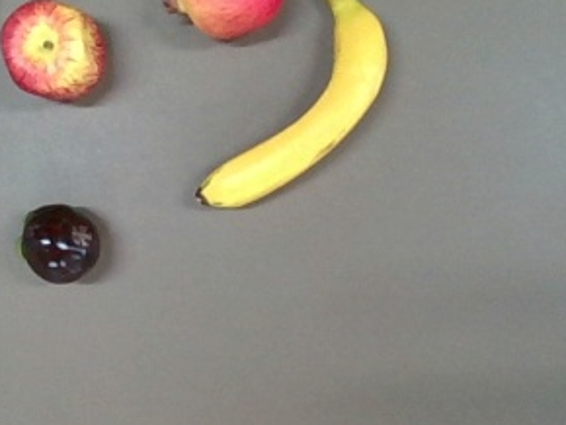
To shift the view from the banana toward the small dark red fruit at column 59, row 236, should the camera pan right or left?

Left

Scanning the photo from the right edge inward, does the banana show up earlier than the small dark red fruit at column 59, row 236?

Yes

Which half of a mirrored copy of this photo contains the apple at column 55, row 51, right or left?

Right

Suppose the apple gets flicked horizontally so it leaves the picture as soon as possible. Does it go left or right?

Left

